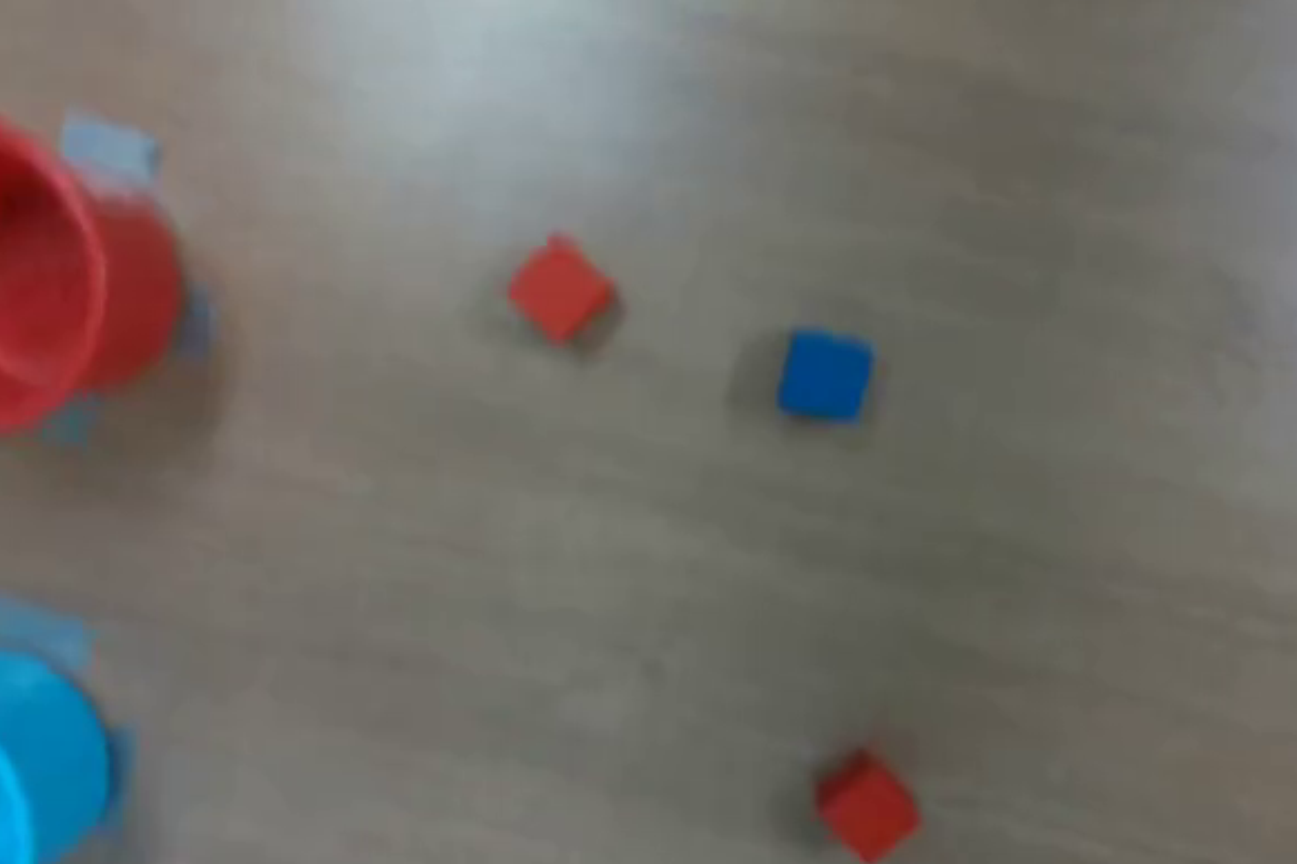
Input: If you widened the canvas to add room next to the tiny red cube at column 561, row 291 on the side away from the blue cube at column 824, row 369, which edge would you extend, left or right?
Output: left
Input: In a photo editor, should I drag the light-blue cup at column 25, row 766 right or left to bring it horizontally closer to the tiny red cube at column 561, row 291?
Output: right
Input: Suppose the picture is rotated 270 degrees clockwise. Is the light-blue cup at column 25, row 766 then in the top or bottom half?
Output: bottom
